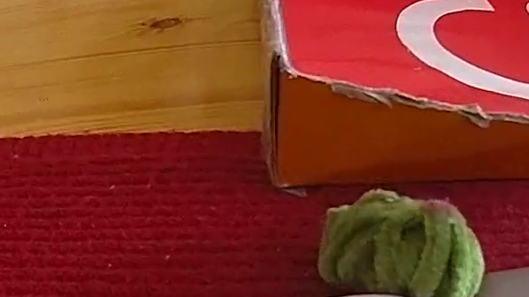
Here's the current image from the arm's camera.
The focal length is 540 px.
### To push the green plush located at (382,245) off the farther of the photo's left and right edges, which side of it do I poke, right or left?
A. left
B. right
B.

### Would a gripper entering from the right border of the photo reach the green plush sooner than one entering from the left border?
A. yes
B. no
A.

